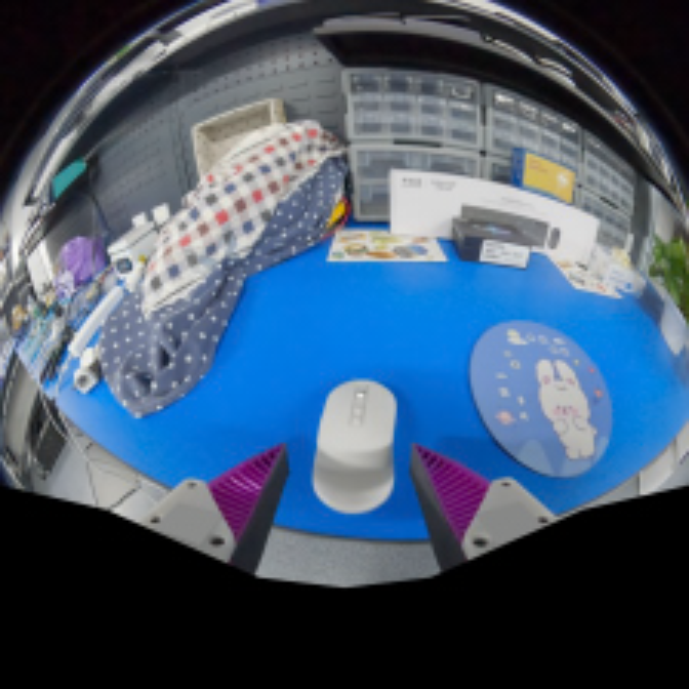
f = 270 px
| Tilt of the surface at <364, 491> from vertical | 67 deg |
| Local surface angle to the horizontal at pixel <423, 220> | 88 deg |
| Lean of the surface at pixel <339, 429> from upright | 85 deg |
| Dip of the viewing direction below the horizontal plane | 45 deg |
